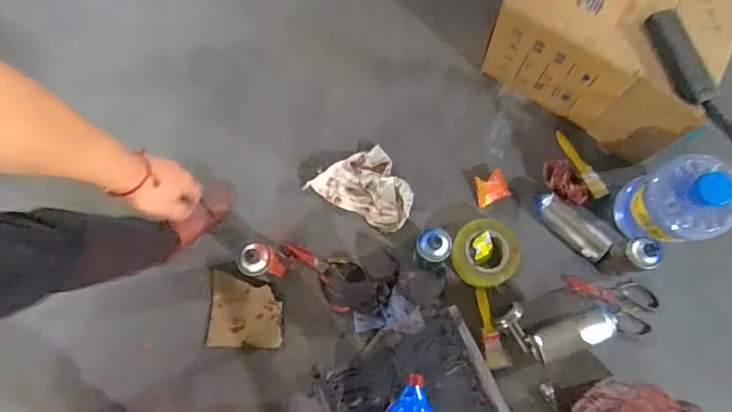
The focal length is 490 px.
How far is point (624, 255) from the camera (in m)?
0.952
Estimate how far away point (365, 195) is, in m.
1.086
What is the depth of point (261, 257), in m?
0.943
